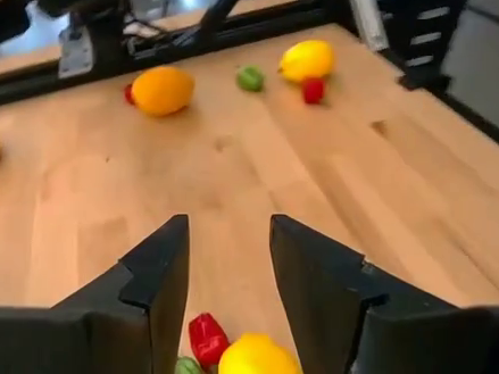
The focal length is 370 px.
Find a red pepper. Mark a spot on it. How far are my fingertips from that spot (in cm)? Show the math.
Where the fingertips would meet: at (232, 237), depth ≈ 11.0 cm
Red pepper: at (209, 345), depth ≈ 24.1 cm
Ahead = object depth − fingertip depth = 24.1 − 11.0 = 13.1 cm
Right of the fingertips ≈ -0.3 cm
Down from the fingertips ≈ 9.4 cm
Straight-line distance = √(ahead² + right² + down²) = √(13.1² + (-0.3)² + 9.4²) = 16.1 cm
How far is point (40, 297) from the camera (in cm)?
31.2
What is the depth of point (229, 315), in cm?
27.8
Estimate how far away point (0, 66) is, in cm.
61.5
